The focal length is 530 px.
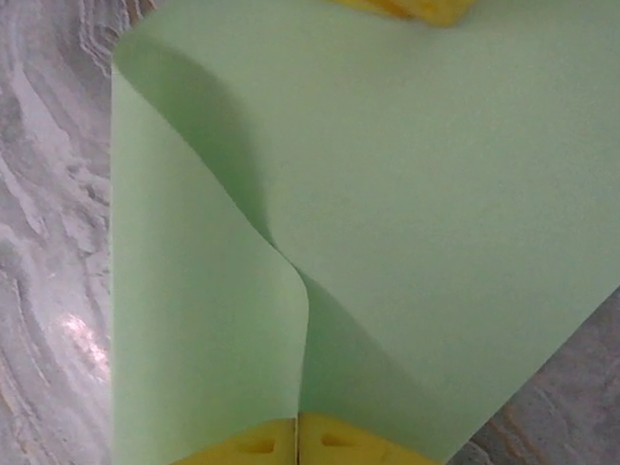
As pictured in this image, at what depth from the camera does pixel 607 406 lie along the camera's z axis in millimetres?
89

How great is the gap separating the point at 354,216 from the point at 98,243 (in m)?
0.055

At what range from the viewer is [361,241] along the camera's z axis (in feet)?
0.310

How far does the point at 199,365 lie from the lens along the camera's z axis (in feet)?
0.321

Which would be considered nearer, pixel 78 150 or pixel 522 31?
pixel 522 31

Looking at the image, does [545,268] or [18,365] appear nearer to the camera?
[545,268]

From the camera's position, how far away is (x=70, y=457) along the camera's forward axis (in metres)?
0.106

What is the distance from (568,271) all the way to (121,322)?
0.275ft

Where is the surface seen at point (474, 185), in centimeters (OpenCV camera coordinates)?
(2.8, -0.8, 9.2)

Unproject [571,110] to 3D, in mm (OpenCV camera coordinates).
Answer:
(44, -20, 90)

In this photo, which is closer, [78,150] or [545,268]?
[545,268]

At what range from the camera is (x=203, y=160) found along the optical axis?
0.330 feet

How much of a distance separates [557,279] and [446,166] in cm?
2.7

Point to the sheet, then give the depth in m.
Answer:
[465,165], 0.092 m

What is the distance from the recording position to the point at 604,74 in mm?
89

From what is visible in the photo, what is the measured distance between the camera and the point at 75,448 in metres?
0.106

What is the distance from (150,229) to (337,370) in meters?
0.044

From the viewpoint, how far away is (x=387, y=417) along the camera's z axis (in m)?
0.092
